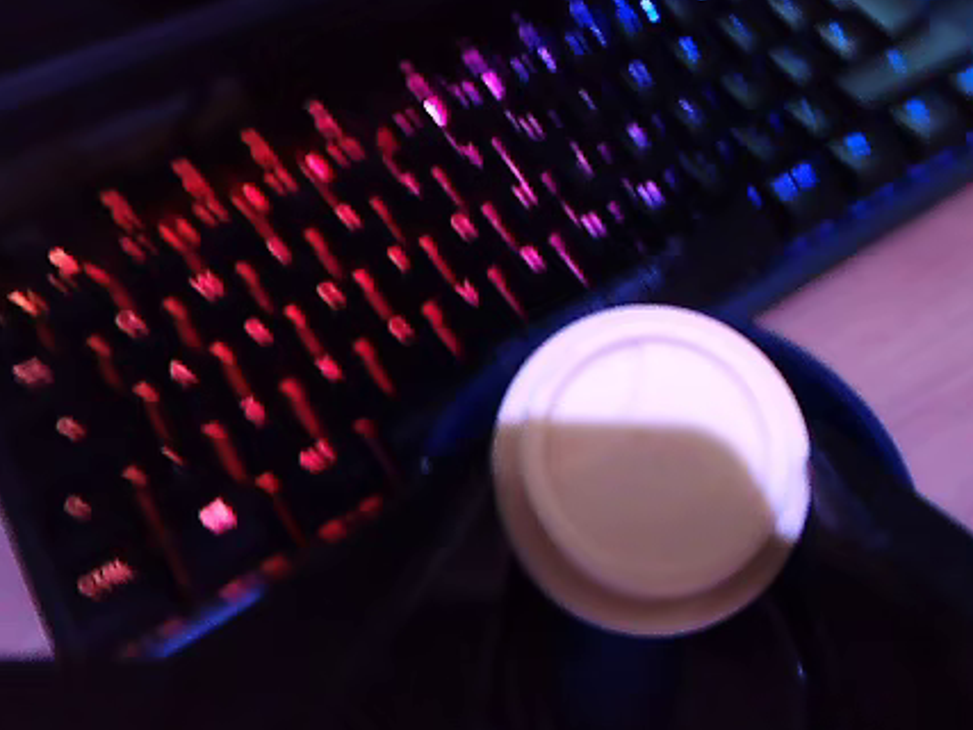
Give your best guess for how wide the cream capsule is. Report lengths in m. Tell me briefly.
About 0.036 metres, judging by the image.

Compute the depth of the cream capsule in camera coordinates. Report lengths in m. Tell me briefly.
I'd say 0.115 metres.

